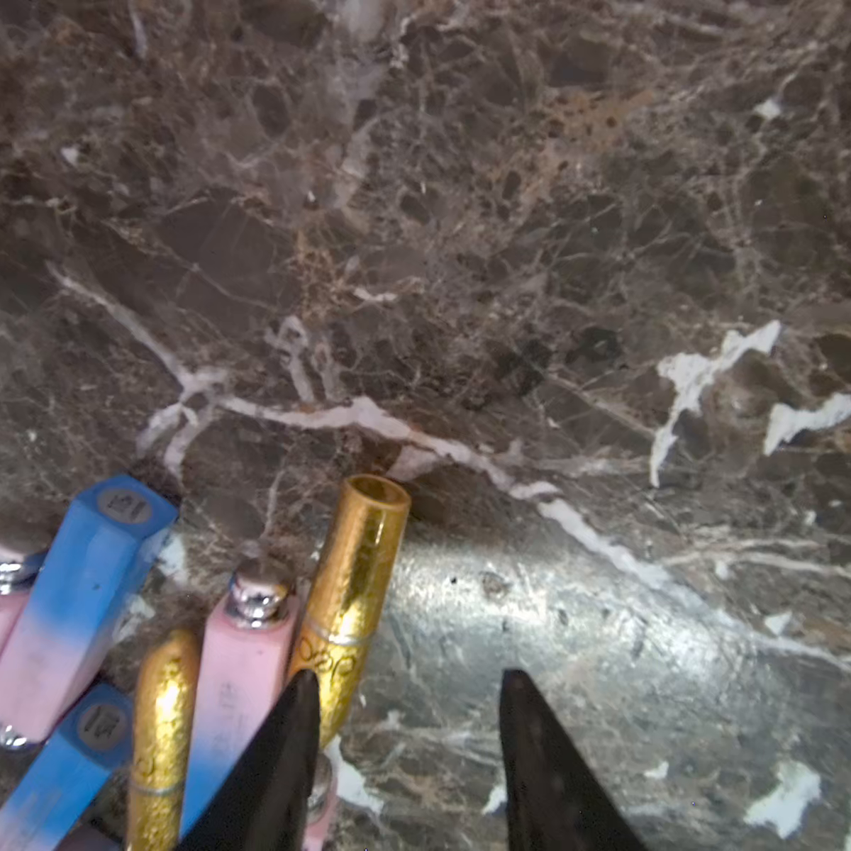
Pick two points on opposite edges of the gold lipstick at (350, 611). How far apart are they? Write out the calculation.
Physical span ≈ 1.8 cm
Endpoints: (308, 599), (378, 620)
Apparent span = √((378 − 308)² + (620 − 599)²) = 73 px
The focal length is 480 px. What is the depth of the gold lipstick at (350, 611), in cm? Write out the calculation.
Depth = focal length × physical span ÷ apparent span = 480 × 1.8 ÷ 73 = 11.8 cm
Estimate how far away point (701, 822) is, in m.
0.14
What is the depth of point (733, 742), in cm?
13.2
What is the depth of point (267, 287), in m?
0.12
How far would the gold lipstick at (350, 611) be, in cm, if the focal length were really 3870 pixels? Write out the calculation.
Depth = focal length × physical span ÷ apparent span = 3870 × 1.8 ÷ 73 = 95.4 cm
